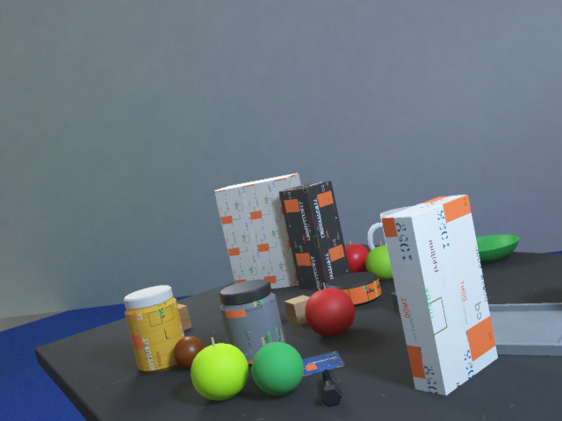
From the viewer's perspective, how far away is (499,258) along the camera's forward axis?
101.1 cm

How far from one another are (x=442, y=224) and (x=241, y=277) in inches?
26.05

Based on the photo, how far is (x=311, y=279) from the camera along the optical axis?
1.104 m

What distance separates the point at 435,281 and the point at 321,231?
499 mm

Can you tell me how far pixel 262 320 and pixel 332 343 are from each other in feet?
0.331

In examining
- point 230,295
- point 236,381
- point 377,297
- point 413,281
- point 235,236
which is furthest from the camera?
point 235,236

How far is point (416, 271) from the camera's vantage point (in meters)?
0.580

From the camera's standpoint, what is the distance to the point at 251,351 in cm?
77.4

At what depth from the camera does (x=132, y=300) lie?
2.722ft

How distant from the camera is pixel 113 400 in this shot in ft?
2.525

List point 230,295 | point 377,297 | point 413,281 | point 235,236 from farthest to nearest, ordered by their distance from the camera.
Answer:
point 235,236, point 377,297, point 230,295, point 413,281

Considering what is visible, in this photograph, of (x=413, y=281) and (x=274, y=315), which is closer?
(x=413, y=281)

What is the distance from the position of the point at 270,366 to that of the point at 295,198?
475mm

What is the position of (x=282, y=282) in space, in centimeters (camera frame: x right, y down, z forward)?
(0.2, 13.7, 117.6)

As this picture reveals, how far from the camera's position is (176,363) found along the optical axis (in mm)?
840

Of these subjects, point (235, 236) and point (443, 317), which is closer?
point (443, 317)

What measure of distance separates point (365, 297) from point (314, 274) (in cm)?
16.5

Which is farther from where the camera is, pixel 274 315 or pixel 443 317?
pixel 274 315

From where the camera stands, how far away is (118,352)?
0.980 meters

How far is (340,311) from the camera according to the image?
2.647 feet

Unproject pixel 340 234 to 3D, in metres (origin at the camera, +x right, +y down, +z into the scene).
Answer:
(0.106, 0.043, 1.109)

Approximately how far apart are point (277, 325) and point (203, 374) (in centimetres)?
14.6

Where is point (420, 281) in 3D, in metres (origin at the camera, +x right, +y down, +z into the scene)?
(0.130, 0.066, 0.579)
